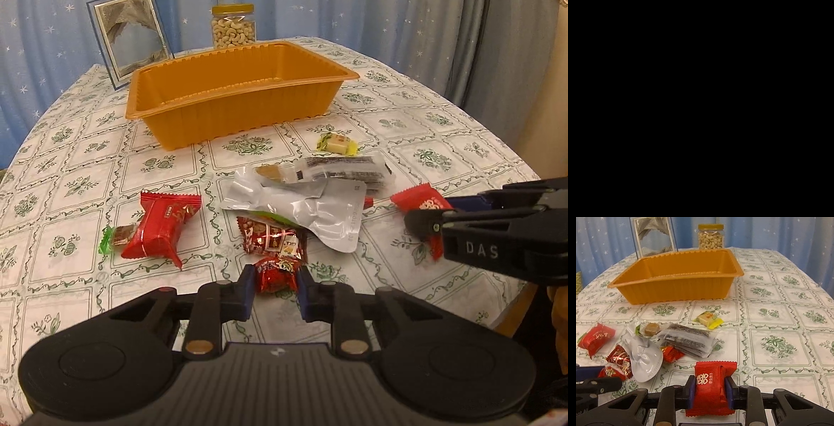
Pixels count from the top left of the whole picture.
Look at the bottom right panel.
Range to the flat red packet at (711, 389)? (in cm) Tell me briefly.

11.7 centimetres from the camera.

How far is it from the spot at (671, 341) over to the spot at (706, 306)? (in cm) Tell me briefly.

Best guess: 12.1 centimetres.

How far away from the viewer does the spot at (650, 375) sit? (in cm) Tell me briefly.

Approximately 16.9 centimetres.

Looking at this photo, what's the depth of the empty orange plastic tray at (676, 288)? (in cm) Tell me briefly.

Close to 29.6 centimetres.

